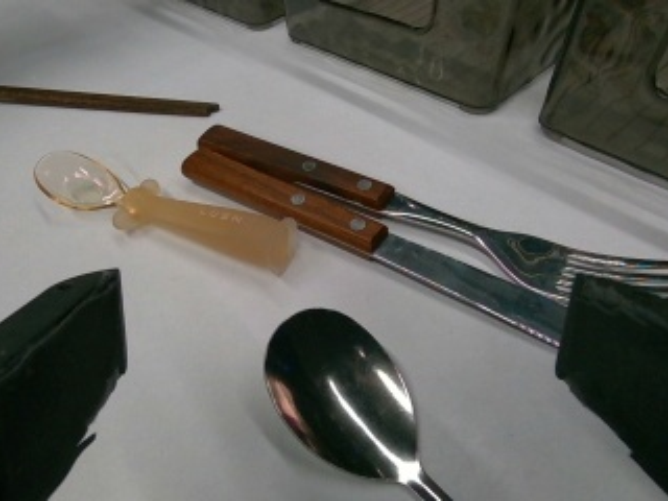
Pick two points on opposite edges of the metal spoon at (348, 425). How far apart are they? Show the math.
True size ≈ 3.2 cm
Endpoints: (316, 452), (404, 379)
Size in pixels = √((404 − 316)² + (452 − 379)²) = 114 px
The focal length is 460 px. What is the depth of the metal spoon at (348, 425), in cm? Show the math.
Depth = focal length × true size / size in pixels = 460 × 3.2 / 114 = 12.9 cm
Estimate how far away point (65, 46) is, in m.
0.337
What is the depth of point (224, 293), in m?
0.166
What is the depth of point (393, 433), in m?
0.119
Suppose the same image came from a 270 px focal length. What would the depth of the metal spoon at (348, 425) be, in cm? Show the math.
Depth = focal length × true size / size in pixels = 270 × 3.2 / 114 = 7.6 cm
